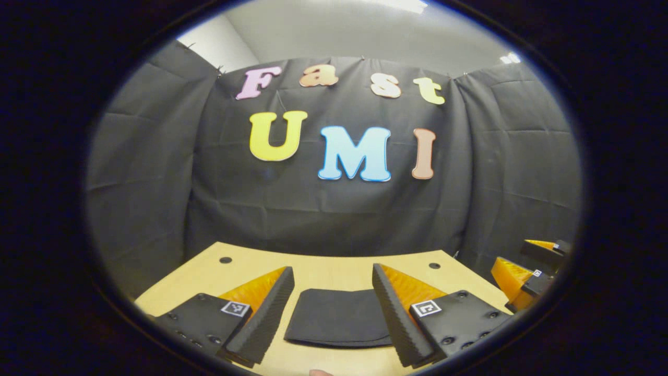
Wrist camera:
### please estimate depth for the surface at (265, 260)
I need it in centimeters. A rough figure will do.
roughly 60 cm

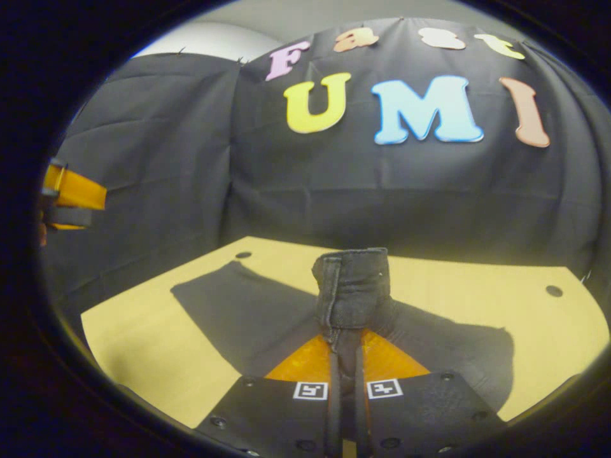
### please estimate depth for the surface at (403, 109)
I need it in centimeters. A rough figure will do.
roughly 56 cm

